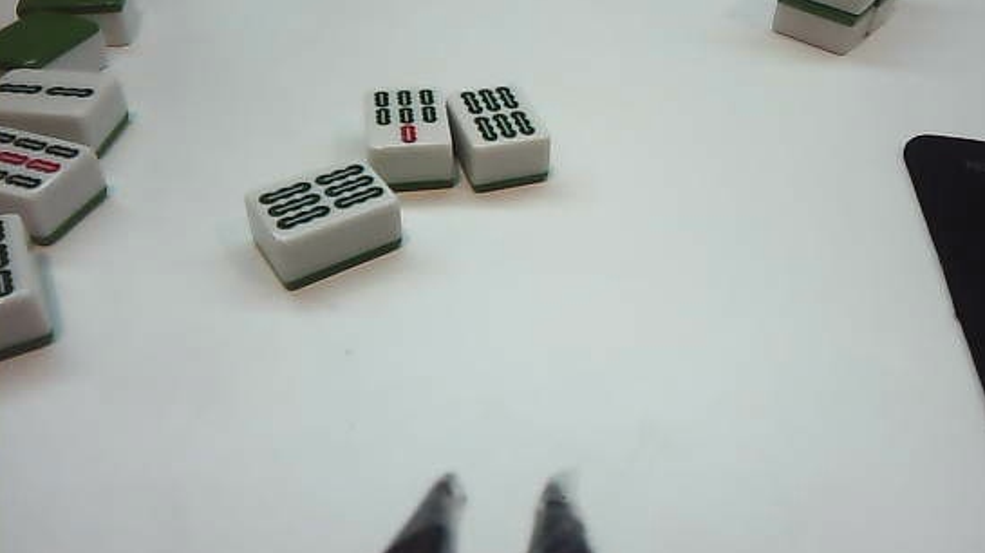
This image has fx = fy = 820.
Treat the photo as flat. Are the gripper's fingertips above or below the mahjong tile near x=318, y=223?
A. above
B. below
B
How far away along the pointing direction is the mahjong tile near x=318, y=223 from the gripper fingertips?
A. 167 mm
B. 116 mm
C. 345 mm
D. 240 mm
A
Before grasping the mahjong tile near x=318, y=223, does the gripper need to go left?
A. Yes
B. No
A
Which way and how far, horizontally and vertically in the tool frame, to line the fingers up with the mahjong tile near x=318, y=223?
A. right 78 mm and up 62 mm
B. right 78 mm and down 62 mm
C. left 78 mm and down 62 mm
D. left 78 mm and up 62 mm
C
